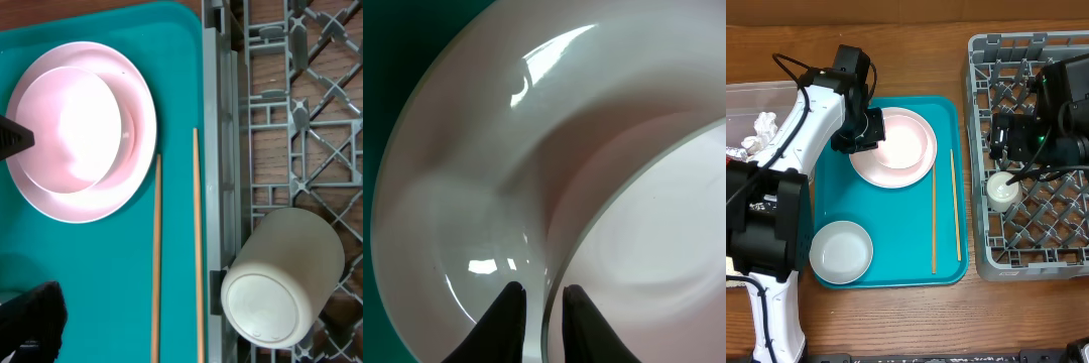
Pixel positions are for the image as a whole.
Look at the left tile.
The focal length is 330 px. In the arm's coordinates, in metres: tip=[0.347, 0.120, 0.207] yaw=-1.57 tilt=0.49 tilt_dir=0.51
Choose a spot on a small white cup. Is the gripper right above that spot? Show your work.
Small white cup: pixel (282, 277)
Where the gripper would land: (268, 230)
Error right in the picture ≈ 0.013 m
Error up in the picture ≈ -0.020 m
Picture right, in the arm's axes = (cos(yaw), sin(yaw)) = (cos(-1.57), sin(-1.57)) = (0.001, -1.000)
Picture up, in the arm's axes = (-sin(yaw), cos(yaw)) = (1.000, 0.001)
Move = error right × picture right + error up × picture up = 0.013 × (0.001, -1.000) + (-0.020) × (1.000, 0.001) = (-0.020, -0.013) m
Target = tip + move = (0.347, 0.120) + (-0.020, -0.013) = (0.327, 0.107) m
Length of the move = √((-0.020)² + (-0.013)²) = 0.024 m
Lined up (within 0.02 m)? 0.024 ≥ 0.02, so no
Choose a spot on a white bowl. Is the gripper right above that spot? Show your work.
White bowl: pixel (77, 127)
Where the gripper would land: (268, 230)
Error right in the picture ≈ -0.212 m
Error up in the picture ≈ 0.088 m
Picture right, in the arm's axes = (cos(yaw), sin(yaw)) = (cos(-1.57), sin(-1.57)) = (0.001, -1.000)
Picture up, in the arm's axes = (-sin(yaw), cos(yaw)) = (1.000, 0.001)
Move = error right × picture right + error up × picture up = -0.212 × (0.001, -1.000) + 0.088 × (1.000, 0.001) = (0.088, 0.212) m
Target = tip + move = (0.347, 0.120) + (0.088, 0.212) = (0.435, 0.332) m
Length of the move = √(0.088² + 0.212²) = 0.230 m
Lined up (within 0.02 m)? 0.230 ≥ 0.02, so no
